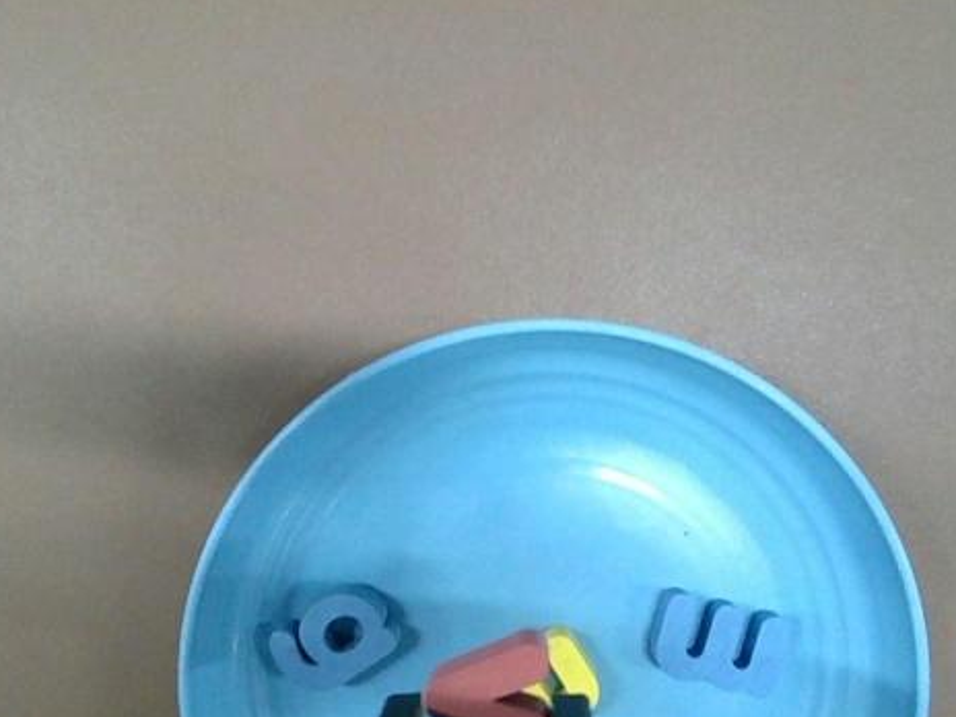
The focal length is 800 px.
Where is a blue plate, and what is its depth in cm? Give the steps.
Position in the image: (528, 472)
Endpoints: (199, 565), (920, 601)
Size in the image = √((920 - 199)² + (601 - 565)²) = 722 px
Real size ≈ 18.5 cm
Depth = focal length · real size / size in the image = 800 · 18.5 / 722 = 20.5 cm
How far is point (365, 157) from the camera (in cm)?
21.8
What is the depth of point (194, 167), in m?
0.218
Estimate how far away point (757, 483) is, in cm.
22.1
